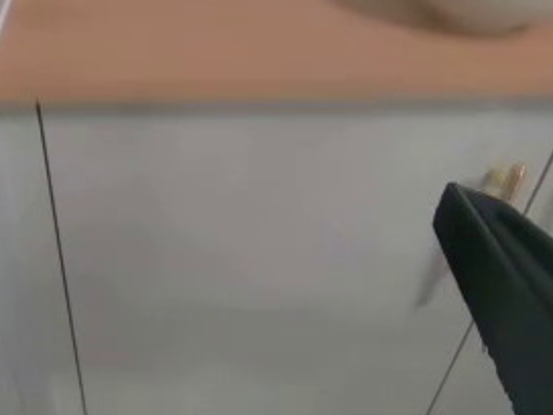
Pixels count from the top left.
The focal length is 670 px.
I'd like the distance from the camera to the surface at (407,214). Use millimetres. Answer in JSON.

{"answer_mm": 539}

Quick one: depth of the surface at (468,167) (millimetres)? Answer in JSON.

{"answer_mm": 520}

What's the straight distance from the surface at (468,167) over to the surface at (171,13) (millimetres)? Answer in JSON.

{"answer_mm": 246}

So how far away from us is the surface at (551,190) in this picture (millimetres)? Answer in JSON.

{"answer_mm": 553}

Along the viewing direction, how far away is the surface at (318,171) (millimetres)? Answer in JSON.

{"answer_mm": 494}

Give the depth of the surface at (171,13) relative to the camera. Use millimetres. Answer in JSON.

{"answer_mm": 491}

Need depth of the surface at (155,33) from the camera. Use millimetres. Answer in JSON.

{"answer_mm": 459}

